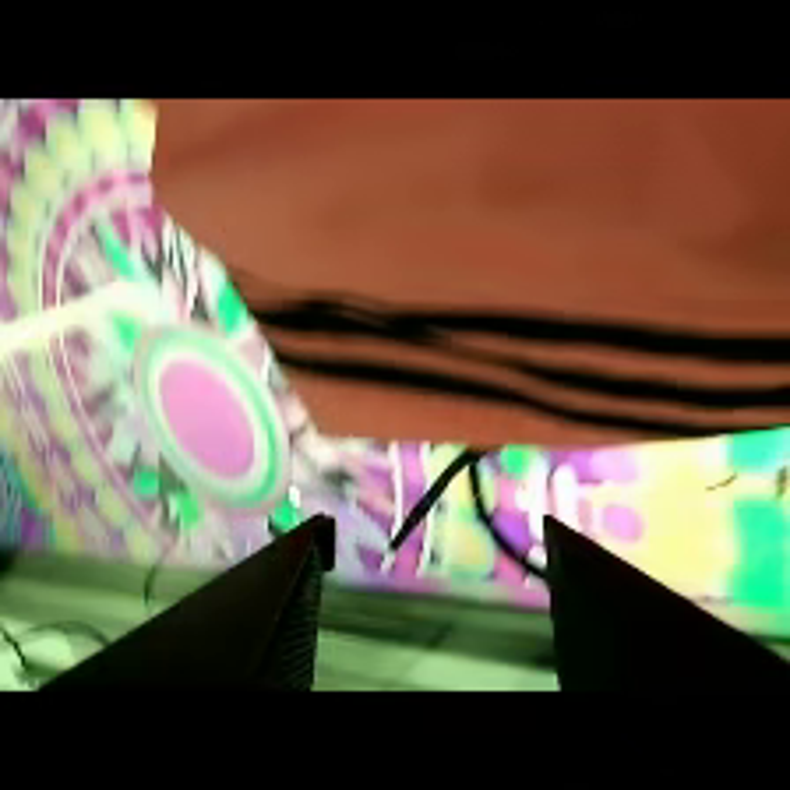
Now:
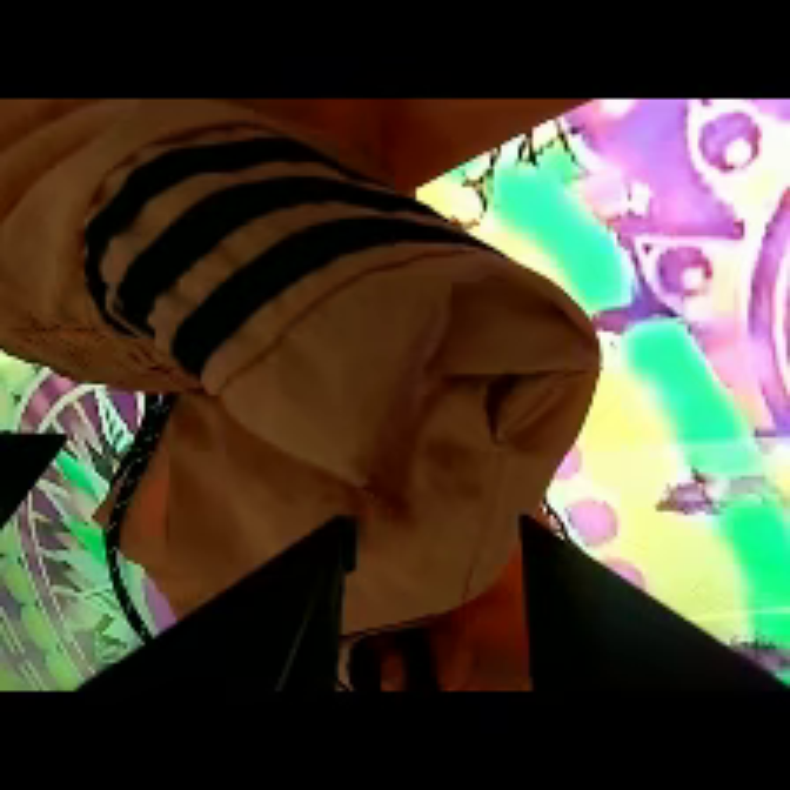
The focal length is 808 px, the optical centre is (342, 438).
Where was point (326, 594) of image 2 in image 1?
on the gripper
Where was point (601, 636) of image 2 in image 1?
on the gripper
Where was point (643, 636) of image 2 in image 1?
on the gripper
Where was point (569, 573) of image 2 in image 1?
on the gripper
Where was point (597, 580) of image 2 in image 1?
on the gripper
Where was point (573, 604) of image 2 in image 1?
on the gripper
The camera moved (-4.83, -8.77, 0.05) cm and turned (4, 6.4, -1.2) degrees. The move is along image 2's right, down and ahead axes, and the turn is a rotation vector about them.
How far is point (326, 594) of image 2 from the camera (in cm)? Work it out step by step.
Match in image 1: it moves with the camera, so can't triangulate
Depth by eye ≈ 13.8 cm
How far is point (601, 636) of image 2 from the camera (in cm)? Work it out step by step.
Match in image 1: it moves with the camera, so can't triangulate
Depth by eye ≈ 11.3 cm
